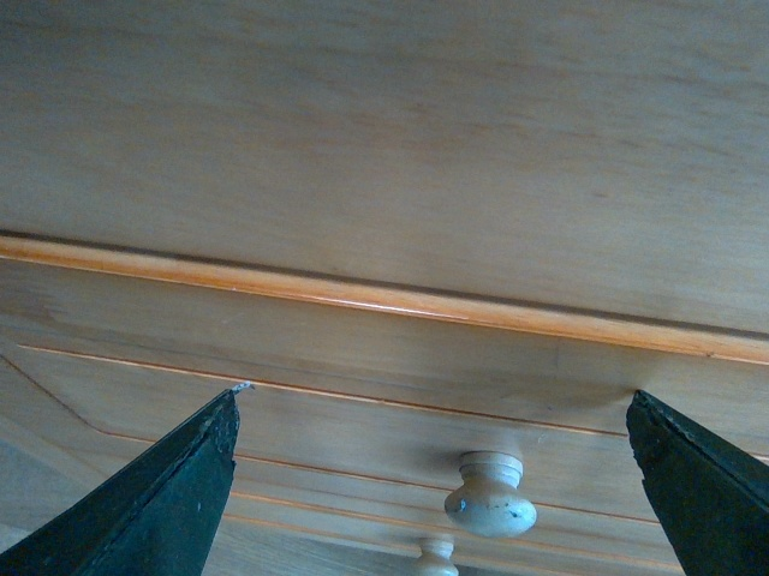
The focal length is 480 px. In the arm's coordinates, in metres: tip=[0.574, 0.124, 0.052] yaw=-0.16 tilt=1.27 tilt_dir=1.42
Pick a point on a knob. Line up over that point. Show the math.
Knob: pixel (489, 497)
Spot straight below the gripper: (422, 400)
Error right in the image ≈ 0.020 m
Error up in the image ≈ -0.005 m
Image right, in the arm's axes = (cos(yaw), sin(yaw)) = (cos(-0.16), sin(-0.16)) = (0.987, -0.159)
Image up, in the arm's axes = (-sin(yaw), cos(yaw)) = (0.159, 0.987)
Move = error right × image right + error up × image up = 0.020 × (0.987, -0.159) + (-0.005) × (0.159, 0.987) = (0.019, -0.008) m
Target = tip + move = (0.574, 0.124) + (0.019, -0.008) = (0.593, 0.116) m
Distance to move = √(0.019² + (-0.008)²) = 0.021 m
Lined up before moving (within 0.02 m)? 0.021 ≥ 0.02, so no
